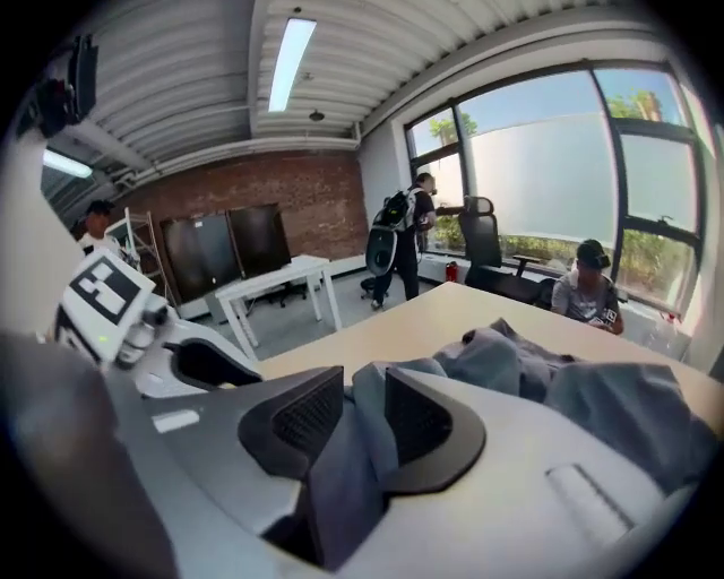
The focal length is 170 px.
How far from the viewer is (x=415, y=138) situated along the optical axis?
81.38 inches

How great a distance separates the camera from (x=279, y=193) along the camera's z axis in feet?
7.95

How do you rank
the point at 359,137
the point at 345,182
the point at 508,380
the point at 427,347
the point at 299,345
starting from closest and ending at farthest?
the point at 508,380 → the point at 427,347 → the point at 299,345 → the point at 359,137 → the point at 345,182

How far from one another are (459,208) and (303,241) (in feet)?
8.20

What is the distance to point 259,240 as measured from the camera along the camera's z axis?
997mm

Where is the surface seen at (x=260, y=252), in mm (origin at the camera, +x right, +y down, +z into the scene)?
(-712, -232, 1020)

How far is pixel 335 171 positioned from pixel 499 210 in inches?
106.77

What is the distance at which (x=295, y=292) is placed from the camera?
2688 mm

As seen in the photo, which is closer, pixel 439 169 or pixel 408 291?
pixel 408 291

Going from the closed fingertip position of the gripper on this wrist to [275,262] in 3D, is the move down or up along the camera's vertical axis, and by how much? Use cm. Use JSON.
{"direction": "up", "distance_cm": 22.4}

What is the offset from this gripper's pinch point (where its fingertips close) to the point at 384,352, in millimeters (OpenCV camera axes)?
(39, 70, 204)

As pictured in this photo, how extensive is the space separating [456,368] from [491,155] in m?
2.34

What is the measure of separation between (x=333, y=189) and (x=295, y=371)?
3.25 meters

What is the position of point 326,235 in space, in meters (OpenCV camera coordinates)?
(-0.755, -0.951, 3.016)

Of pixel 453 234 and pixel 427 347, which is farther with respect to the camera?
pixel 453 234

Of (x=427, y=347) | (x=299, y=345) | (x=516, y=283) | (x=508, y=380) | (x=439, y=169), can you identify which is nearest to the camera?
(x=508, y=380)

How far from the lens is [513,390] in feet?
0.50

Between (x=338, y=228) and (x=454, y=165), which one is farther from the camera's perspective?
(x=338, y=228)

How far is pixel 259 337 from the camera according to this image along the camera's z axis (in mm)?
1663

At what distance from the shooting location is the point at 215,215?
0.77 metres

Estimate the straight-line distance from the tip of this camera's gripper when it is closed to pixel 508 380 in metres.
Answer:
0.20

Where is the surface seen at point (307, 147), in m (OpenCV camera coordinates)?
(-1.013, -2.353, 2.305)

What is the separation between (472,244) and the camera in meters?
1.18

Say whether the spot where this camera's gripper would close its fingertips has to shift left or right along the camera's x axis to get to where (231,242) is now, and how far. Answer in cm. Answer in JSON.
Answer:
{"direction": "left", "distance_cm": 84.3}

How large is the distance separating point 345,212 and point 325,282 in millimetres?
2270

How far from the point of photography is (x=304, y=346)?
348 mm

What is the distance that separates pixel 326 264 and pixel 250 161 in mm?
2523
